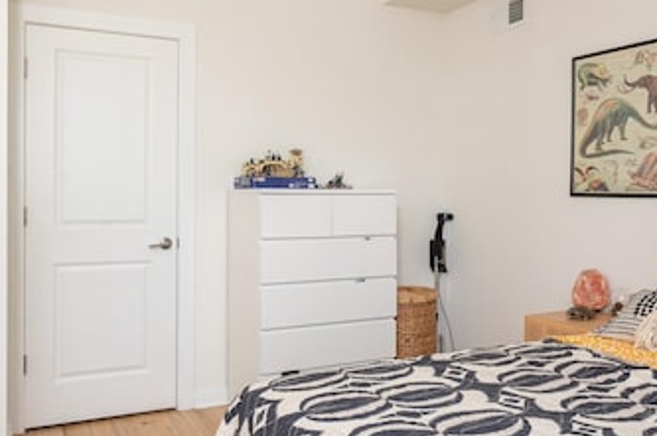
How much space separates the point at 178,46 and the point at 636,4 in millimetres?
2316

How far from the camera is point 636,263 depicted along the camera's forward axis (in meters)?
3.00

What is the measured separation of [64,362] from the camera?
3.17m

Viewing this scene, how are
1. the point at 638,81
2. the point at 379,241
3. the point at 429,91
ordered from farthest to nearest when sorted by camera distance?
1. the point at 429,91
2. the point at 379,241
3. the point at 638,81

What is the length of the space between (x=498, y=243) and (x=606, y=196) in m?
0.81

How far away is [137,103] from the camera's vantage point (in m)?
3.30

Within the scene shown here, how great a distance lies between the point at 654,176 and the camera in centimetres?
290

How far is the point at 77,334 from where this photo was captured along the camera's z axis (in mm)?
3198

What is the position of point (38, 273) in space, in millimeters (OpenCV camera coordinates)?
(-1471, 279, 3103)

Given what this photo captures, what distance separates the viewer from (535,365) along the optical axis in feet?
6.57

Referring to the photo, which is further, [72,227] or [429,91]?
[429,91]

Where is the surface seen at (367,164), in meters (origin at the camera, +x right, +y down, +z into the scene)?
(0.25, -0.34, 4.00)

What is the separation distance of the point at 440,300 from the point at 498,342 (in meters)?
0.53

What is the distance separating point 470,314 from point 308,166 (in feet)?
4.58

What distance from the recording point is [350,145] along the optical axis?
393 centimetres

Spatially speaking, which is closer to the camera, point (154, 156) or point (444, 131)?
point (154, 156)

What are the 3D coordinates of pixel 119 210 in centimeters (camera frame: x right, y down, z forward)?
(-112, -4, 328)

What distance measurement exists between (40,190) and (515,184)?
2619 millimetres

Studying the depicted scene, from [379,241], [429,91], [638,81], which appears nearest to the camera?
[638,81]

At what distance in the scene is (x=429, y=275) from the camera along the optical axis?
423cm

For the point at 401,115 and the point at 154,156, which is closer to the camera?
the point at 154,156

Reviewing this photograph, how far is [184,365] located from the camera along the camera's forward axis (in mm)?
3438

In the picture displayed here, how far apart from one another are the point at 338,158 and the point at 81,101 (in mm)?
1540
